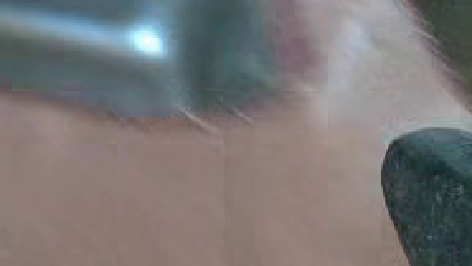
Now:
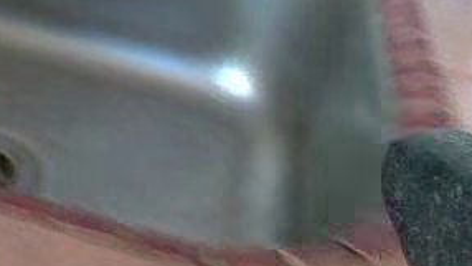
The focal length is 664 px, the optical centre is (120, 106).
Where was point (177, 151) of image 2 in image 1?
[99, 103]
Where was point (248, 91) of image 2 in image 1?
[156, 48]
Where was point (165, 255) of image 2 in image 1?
[103, 123]
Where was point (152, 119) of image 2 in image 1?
[76, 79]
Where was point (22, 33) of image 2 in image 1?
out of view
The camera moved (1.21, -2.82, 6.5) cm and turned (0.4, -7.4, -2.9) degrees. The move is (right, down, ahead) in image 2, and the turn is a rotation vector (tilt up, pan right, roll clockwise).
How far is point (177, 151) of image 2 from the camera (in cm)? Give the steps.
Same point in image 1: (99, 103)
Lens distortion: small
Corrected for the turn = (99, 103) rotated by (-0.4, 7.4, 2.9) degrees = (185, 109)
Disparity in y = 109 - 151 = -42 px
Pixels from centre = 109 - 106 = 3 px
Depth = (focal length * move down - pixels from centre * move ahead) / disparity = (664 * (-2.82) - 3 * 6.5) / (-42) = (-1872.48 - 19.5) / (-42) = -1891.98 / (-42) = 45.0 cm
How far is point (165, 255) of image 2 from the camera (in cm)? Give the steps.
Same point in image 1: (103, 123)
Lens distortion: small
Corrected for the turn = (103, 123) rotated by (-0.4, 7.4, 2.9) degrees = (188, 129)
Disparity in y = 129 - 255 = -126 px
Pixels from centre = 129 - 106 = 23 px
Depth = (focal length * move down - pixels from centre * move ahead) / disparity = (664 * (-2.82) - 23 * 6.5) / (-126) = (-1872.48 - 149.5) / (-126) = -2021.98 / (-126) = 16.0 cm
